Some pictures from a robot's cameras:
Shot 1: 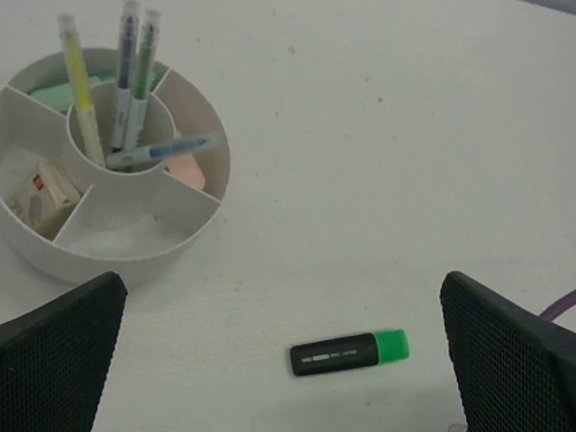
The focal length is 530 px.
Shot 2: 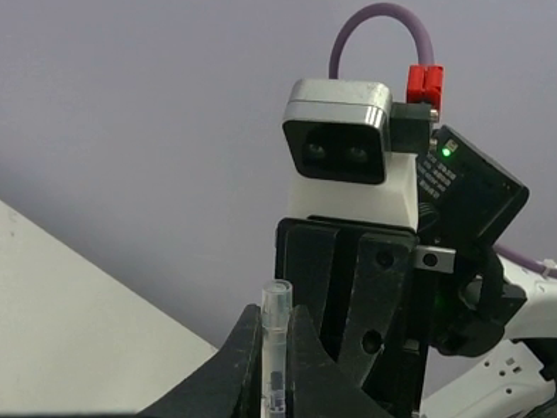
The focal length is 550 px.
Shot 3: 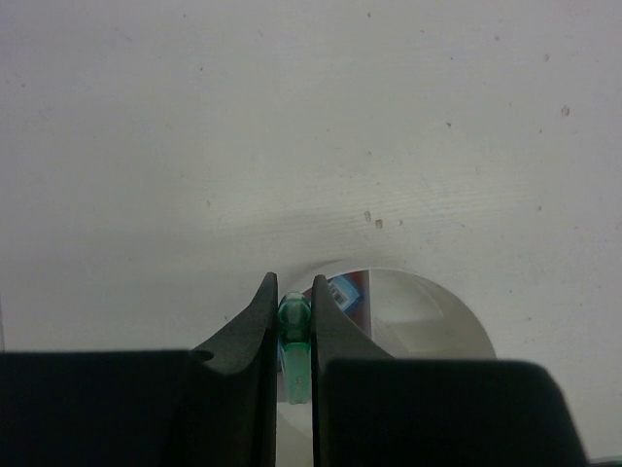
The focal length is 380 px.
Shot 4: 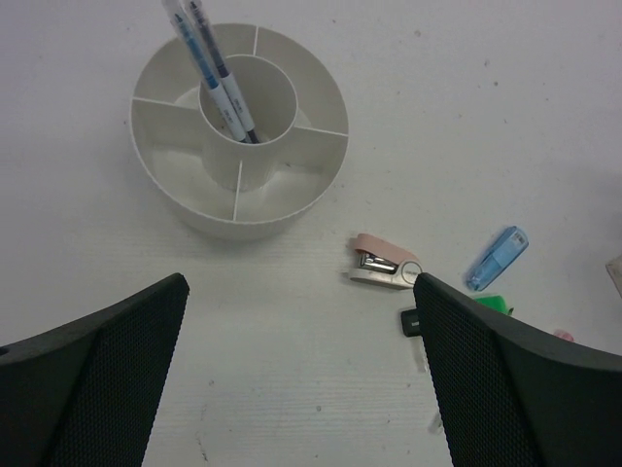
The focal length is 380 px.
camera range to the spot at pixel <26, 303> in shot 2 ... 64.2 centimetres
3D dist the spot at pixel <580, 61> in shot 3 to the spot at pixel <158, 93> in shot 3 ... 34.3 centimetres
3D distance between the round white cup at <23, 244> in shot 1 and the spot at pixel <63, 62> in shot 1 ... 11.8 centimetres
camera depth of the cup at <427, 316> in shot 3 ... 31.0 centimetres
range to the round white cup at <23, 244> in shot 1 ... 31.0 centimetres
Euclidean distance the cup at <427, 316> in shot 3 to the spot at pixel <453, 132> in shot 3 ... 15.1 centimetres
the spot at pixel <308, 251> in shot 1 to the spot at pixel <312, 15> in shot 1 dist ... 27.3 centimetres
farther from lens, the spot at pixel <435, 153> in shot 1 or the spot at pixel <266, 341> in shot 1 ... the spot at pixel <435, 153> in shot 1
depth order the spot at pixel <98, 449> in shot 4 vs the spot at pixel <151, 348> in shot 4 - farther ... the spot at pixel <151, 348> in shot 4
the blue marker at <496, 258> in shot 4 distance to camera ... 37.6 centimetres
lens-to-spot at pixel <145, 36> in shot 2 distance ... 74.4 centimetres
